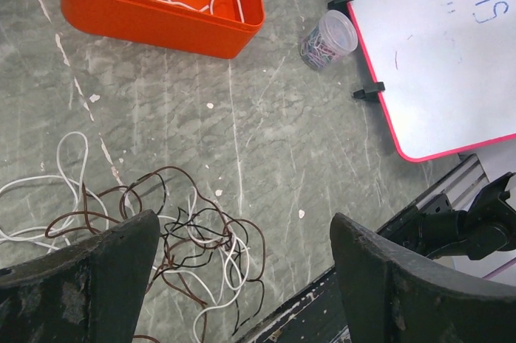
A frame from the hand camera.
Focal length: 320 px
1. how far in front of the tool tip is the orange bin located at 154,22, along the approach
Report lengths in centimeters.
Approx. 21.3 centimeters.
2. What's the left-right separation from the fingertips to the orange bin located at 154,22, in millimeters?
Left by 90 millimeters.
